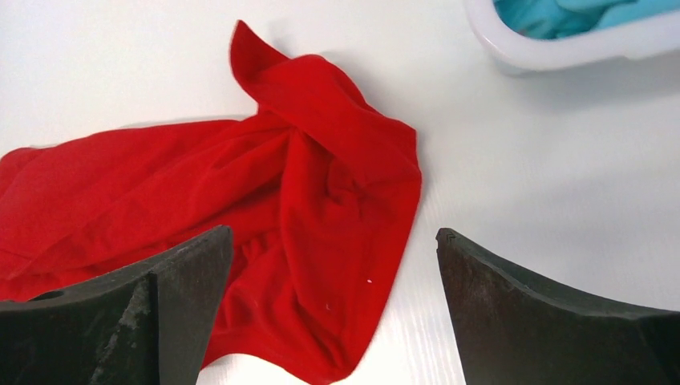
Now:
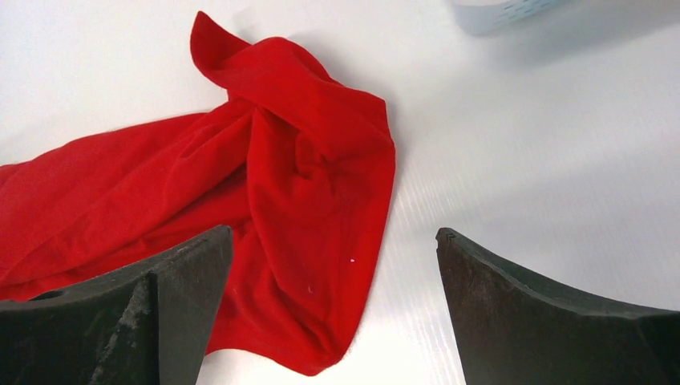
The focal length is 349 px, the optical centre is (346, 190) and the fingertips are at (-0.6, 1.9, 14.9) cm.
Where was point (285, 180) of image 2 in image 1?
[315, 201]
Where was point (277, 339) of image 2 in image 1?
[292, 351]
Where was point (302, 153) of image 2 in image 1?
[335, 178]
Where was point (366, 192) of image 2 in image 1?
[389, 218]
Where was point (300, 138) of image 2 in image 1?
[334, 163]
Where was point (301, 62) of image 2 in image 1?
[340, 86]
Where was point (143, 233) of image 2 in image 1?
[167, 237]
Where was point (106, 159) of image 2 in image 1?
[130, 156]
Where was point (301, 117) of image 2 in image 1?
[336, 143]
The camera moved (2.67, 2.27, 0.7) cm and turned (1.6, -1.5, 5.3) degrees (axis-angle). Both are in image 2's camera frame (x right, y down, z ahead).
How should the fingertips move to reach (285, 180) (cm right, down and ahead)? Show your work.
In image 1: (315, 201)
Lens distortion: small
With the camera's turn undone = (315, 201) rotated by (-1.6, 1.5, -5.3) degrees = (326, 213)
Parallax in x = 326 − 285 = 41 px
Pixels from centre = 326 − 346 = -20 px
Depth = (focal length × move right − pixels from centre × move ahead) ÷ parallax = (349 × 2.67 − (-20) × 0.7) ÷ 41 = (931.83 − (-14)) ÷ 41 = 945.83 ÷ 41 = 23.1 cm
Right of the camera = (x − centre x) × depth ÷ focal length = (285 − 346) × 23.1 ÷ 349 = -4.0 cm
Down from the camera = (y − centre y) × depth ÷ focal length = (180 − 190) × 23.1 ÷ 349 = -0.7 cm
Offset = (right, down, depth) − fingertips = (-4.0, -0.7, 23.1) − (-0.6, 1.9, 14.9) = (-3.4, -2.6, 8.2) cm
Between the fingers? no
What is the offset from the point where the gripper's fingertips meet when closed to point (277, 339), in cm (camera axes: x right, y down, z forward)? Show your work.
In image 1: (292, 351)
Lens distortion: small
With the camera's turn undone = (292, 351) rotated by (-1.6, 1.5, -5.3) degrees = (316, 366)
Parallax in x = 316 − 277 = 39 px
Pixels from centre = 316 − 346 = -30 px
Depth = (focal length × move right − pixels from centre × move ahead) ÷ parallax = (349 × 2.67 − (-30) × 0.7) ÷ 39 = (931.83 − (-21)) ÷ 39 = 952.83 ÷ 39 = 24.4 cm
Right of the camera = (x − centre x) × depth ÷ focal length = (277 − 346) × 24.4 ÷ 349 = -4.8 cm
Down from the camera = (y − centre y) × depth ÷ focal length = (339 − 190) × 24.4 ÷ 349 = 10.4 cm
Offset = (right, down, depth) − fingertips = (-4.8, 10.4, 24.4) − (-0.6, 1.9, 14.9) = (-4.2, 8.5, 9.5) cm
Between the fingers? no
